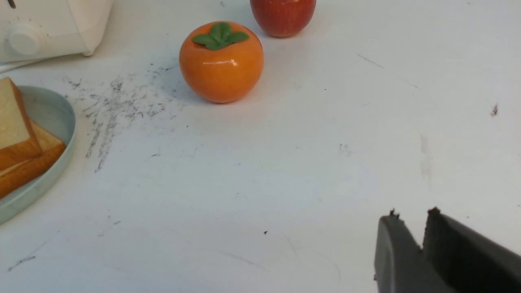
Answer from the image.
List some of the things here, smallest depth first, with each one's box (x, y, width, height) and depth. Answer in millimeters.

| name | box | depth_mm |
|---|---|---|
| bread slice | [0, 77, 42, 93] | 279 |
| bread slice | [0, 121, 66, 78] | 285 |
| orange persimmon | [179, 22, 85, 81] | 328 |
| light blue plate | [0, 86, 76, 138] | 365 |
| white toaster | [0, 0, 113, 63] | 381 |

